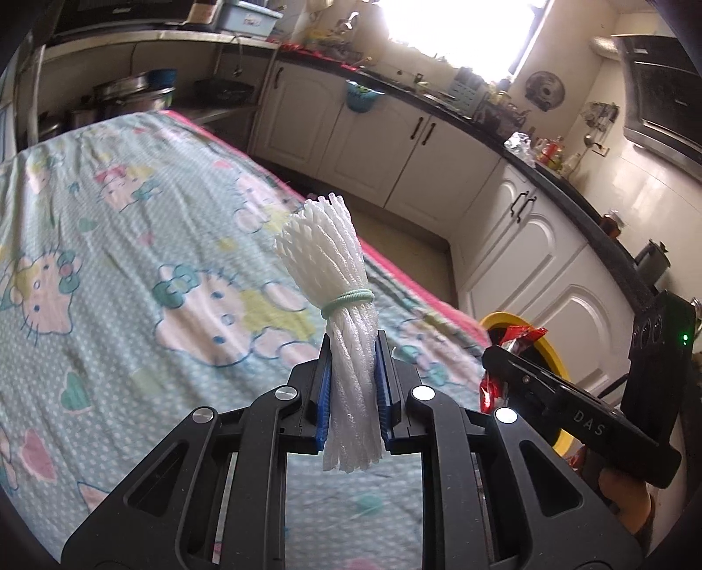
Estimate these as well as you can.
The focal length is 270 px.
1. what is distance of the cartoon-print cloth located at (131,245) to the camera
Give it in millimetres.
Maybe 176 millimetres.
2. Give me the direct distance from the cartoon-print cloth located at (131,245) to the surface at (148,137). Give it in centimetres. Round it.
Estimated: 27 centimetres.
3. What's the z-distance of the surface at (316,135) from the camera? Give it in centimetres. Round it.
Roughly 125 centimetres.
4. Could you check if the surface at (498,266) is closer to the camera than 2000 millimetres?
Yep.
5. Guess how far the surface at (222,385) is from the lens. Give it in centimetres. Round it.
Roughly 15 centimetres from the viewpoint.
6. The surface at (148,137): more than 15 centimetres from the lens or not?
Yep.
